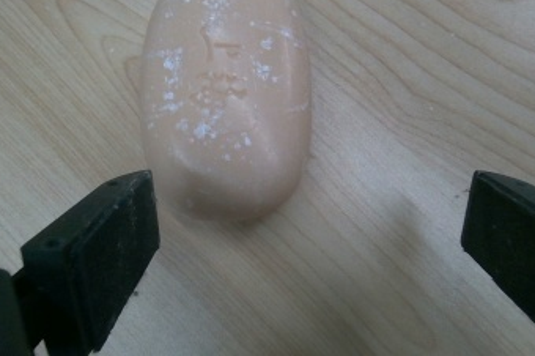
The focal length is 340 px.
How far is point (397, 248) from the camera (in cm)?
11.9
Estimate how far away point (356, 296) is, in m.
0.117
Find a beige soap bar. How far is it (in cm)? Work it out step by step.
Position in the image: (225, 85)
Opposite edges: (140, 98), (309, 98)
Apparent size = 309 − 140 = 169 px
Physical size ≈ 5.4 cm
Distance from the camera = focal length × physical size / apparent size = 340 × 5.4 / 169 = 10.9 cm
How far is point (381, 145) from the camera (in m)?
0.127
